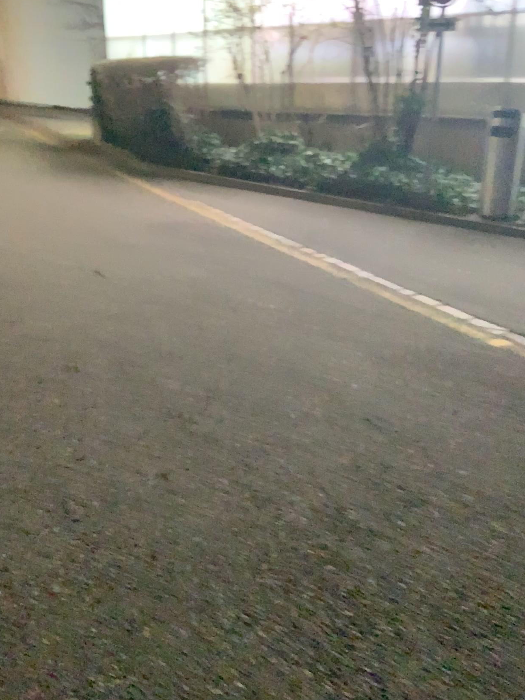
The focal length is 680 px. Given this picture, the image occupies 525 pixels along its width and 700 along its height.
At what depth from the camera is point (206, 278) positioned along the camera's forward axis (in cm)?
491

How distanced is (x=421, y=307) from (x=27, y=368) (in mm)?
2571

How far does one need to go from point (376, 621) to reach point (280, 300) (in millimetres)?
2816

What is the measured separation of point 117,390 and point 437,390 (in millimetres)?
1583

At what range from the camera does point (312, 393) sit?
3.33m

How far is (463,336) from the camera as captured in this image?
13.7ft

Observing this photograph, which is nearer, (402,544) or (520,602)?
(520,602)

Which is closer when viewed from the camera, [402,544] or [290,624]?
[290,624]

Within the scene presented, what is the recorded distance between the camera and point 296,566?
218 centimetres

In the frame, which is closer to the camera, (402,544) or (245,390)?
(402,544)

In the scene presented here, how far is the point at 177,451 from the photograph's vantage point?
2.79 meters

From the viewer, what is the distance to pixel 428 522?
2.42 m

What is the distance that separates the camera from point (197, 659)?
1.83 m

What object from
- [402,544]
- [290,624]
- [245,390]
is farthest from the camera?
[245,390]

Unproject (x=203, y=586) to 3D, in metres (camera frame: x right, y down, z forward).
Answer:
(-0.18, 0.71, 2.08)

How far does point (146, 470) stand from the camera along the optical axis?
2.64 metres

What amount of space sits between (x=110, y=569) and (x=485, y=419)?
1858 millimetres

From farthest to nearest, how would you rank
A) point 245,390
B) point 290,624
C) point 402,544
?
point 245,390 → point 402,544 → point 290,624

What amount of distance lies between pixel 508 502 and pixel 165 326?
87.6 inches

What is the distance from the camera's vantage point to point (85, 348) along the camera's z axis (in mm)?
3706

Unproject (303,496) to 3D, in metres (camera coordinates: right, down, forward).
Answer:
(0.15, 0.54, 2.53)

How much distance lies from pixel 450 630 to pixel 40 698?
110 cm

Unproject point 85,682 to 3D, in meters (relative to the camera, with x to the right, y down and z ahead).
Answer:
(-0.45, 0.83, 1.75)
